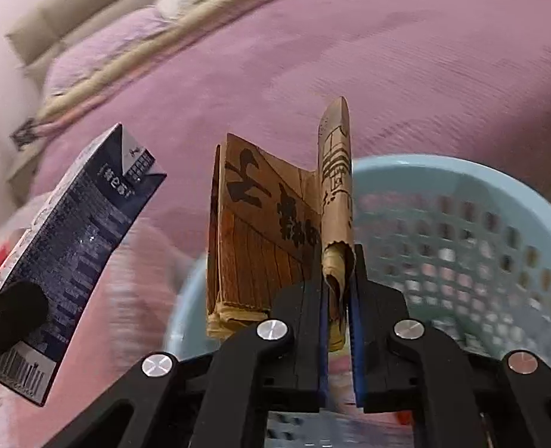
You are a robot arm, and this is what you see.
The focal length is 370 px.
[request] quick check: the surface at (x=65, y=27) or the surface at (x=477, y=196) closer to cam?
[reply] The surface at (x=477, y=196).
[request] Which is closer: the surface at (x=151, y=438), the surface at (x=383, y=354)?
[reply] The surface at (x=151, y=438).
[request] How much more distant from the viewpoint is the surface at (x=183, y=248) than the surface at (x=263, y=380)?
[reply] 50.2 cm.
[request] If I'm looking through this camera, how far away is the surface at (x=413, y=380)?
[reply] 7.0 cm.
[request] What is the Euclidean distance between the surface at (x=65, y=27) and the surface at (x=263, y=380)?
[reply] 226.8 cm.
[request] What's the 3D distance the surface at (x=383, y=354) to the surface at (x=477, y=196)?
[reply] 19.3 cm.
